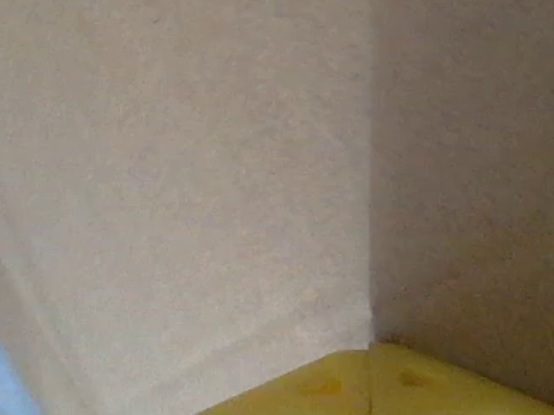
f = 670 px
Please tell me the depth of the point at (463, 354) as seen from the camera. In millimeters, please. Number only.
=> 85
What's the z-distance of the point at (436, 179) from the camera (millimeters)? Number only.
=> 75
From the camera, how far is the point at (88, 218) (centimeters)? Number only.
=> 18.1
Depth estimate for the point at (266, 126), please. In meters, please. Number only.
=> 0.098
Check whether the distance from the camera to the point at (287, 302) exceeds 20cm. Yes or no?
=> no
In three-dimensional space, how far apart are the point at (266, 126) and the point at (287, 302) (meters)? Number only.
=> 0.034
